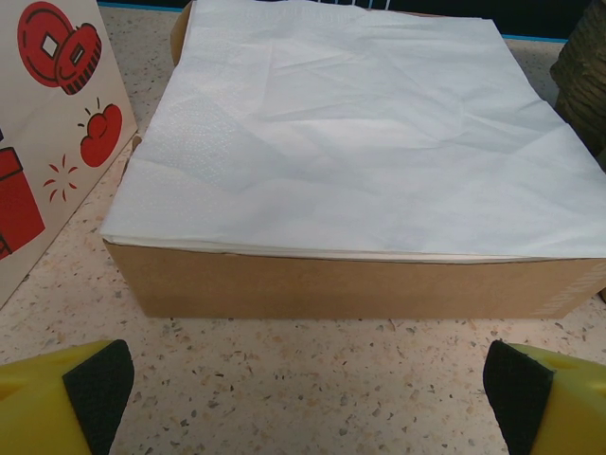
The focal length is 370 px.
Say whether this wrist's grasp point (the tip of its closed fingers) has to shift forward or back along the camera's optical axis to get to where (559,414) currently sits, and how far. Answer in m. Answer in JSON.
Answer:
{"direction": "back", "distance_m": 0.025}

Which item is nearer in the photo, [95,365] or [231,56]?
[95,365]

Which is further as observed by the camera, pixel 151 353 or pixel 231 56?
pixel 231 56

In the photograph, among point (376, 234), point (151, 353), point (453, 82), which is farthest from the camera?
point (453, 82)

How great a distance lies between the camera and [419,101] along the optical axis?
0.614 ft

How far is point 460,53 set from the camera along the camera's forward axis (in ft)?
0.733

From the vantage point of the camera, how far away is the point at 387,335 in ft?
0.565

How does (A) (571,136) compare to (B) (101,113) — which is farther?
(B) (101,113)

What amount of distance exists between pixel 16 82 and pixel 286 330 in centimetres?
15.5

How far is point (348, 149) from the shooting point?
160 millimetres

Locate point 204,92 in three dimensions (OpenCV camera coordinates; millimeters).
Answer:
(-49, -66, 181)

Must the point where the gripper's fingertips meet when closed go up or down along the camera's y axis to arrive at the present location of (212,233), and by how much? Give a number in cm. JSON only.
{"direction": "up", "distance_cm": 3.2}

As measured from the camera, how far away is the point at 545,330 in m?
0.180

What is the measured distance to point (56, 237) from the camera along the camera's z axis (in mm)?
190

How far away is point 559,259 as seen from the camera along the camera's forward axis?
0.133m

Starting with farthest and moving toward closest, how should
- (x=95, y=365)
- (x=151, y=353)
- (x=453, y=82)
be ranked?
(x=453, y=82), (x=151, y=353), (x=95, y=365)

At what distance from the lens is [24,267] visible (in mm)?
173

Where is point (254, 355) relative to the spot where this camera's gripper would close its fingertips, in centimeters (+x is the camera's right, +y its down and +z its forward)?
(-2.3, 2.2, 6.8)

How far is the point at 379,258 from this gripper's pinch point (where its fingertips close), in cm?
5.0

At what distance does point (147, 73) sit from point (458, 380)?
11.76 inches

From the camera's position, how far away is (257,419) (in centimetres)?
14.6

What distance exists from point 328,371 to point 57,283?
13.4 centimetres

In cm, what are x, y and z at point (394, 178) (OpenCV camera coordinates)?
(3.7, -2.0, 15.1)

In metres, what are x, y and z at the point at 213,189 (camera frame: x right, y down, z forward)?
(-0.034, -0.014, 0.139)

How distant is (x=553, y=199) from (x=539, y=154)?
0.094ft

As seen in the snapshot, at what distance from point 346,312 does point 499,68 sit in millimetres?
172

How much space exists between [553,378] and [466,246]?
6.7cm
